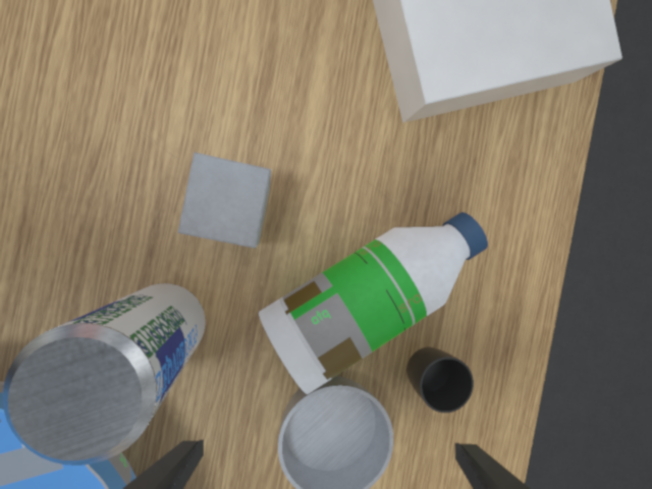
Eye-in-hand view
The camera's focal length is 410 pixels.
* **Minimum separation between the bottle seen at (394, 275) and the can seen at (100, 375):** 3.7 cm
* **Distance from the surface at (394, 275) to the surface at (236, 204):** 10.2 cm
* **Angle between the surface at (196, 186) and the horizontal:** 0°
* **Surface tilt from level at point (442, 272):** 31°
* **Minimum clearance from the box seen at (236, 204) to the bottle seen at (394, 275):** 3.6 cm
